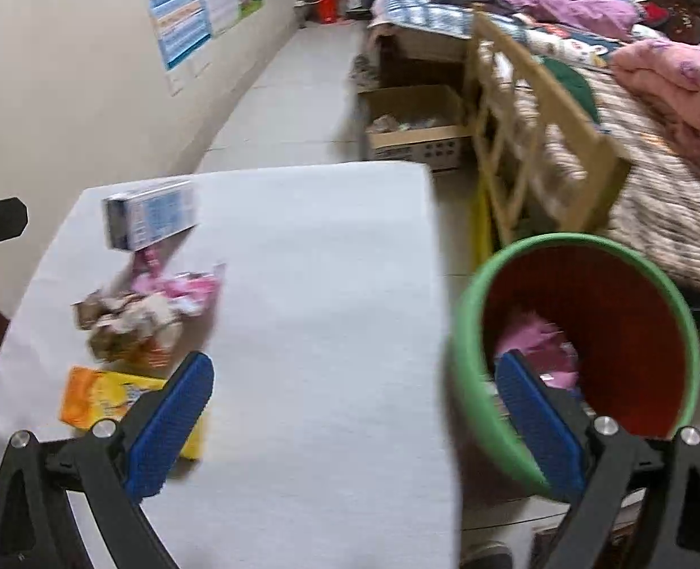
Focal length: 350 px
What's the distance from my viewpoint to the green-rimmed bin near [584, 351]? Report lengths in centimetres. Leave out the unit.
36.0
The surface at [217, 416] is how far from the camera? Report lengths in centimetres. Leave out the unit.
25.1
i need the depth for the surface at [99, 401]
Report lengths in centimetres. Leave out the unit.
22.1
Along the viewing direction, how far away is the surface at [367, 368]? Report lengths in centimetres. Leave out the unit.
26.8
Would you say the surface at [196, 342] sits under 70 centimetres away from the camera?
Yes.
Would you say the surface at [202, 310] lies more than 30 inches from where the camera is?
No.
